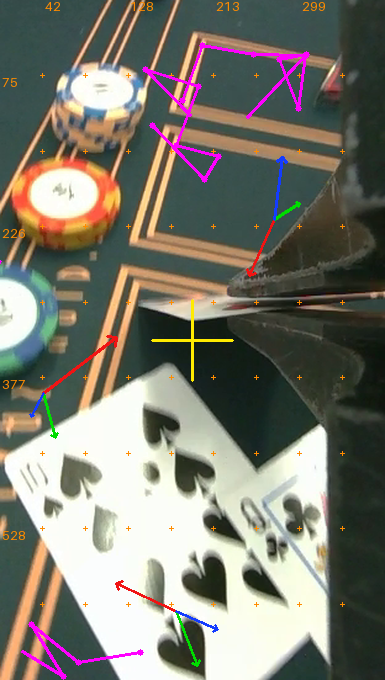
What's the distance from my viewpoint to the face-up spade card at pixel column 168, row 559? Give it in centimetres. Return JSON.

{"result_cm": 15.4}

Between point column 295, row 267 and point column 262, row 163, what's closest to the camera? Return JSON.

{"result": "point column 295, row 267"}

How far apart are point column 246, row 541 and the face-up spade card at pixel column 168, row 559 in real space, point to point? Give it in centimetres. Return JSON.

{"result_cm": 2.3}

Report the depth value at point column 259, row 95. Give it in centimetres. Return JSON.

{"result_cm": 27.9}

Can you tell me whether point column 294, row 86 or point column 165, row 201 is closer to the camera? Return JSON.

{"result": "point column 165, row 201"}

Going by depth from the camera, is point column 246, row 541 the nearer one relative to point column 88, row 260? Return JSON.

{"result": true}

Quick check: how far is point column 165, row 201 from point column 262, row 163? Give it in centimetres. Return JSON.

{"result_cm": 5.5}

